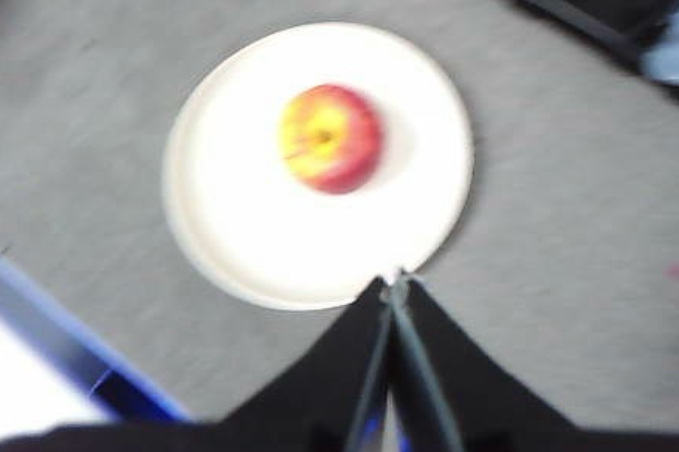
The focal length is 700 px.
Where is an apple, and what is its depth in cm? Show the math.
Pixel: (329, 127)
Opposite edges: (330, 84), (330, 192)
Size in pixels = 192 - 84 = 108 px
Real size: about 6.9 cm
Depth = focal length * real size / size in pixels = 700 * 6.9 / 108 = 44.7 cm
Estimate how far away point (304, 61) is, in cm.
50.4
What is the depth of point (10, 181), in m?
0.491
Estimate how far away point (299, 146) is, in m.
0.435
